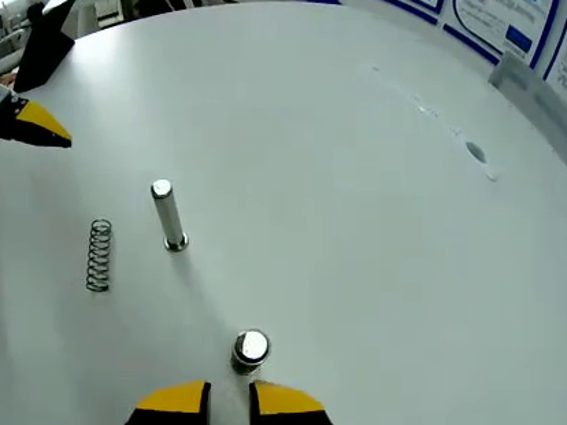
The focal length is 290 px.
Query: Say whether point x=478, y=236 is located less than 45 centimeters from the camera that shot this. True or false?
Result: true
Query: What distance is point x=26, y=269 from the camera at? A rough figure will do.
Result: Its depth is about 15 centimeters.
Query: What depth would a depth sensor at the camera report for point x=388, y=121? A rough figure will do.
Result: That's 33 centimeters.
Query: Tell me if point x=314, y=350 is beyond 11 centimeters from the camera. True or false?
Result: true
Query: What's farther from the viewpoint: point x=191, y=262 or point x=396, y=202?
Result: Point x=396, y=202 is more distant.
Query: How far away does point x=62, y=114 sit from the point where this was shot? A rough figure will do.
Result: It's roughly 27 centimeters from the lens.
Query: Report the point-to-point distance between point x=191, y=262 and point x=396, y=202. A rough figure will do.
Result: Somewhere around 18 centimeters.
